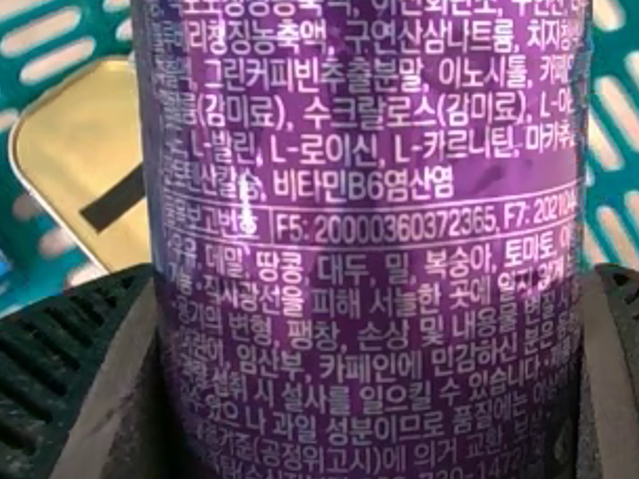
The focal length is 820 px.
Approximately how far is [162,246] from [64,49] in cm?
19.8

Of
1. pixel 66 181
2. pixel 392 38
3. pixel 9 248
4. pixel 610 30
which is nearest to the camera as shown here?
pixel 392 38

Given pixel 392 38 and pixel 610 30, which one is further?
pixel 610 30

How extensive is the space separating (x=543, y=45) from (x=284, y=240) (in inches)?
1.40

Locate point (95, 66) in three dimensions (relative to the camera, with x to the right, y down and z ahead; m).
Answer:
(-0.074, -0.059, 0.287)

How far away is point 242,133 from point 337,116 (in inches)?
0.41

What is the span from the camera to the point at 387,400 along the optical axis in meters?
0.091

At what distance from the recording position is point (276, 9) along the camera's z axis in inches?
3.28

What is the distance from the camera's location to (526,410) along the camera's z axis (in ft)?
0.320

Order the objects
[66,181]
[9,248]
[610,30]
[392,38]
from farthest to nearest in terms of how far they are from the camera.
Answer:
[9,248]
[66,181]
[610,30]
[392,38]

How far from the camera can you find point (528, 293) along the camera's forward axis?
94mm

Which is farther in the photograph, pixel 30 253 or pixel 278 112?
pixel 30 253

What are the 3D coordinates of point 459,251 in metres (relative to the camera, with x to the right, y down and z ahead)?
(0.015, 0.001, 0.089)

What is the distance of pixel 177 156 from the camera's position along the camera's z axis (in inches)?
3.73

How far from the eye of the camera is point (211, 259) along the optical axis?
0.094 metres

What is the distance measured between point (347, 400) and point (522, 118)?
0.120ft

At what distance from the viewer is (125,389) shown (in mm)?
98

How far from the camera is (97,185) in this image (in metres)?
0.283

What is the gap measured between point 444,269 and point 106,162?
0.215m

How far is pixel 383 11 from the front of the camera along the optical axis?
0.269 ft

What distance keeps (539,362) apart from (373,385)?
0.071 ft

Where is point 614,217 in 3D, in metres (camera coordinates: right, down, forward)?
(0.097, -0.007, 0.260)

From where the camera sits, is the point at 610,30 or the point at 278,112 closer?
the point at 278,112
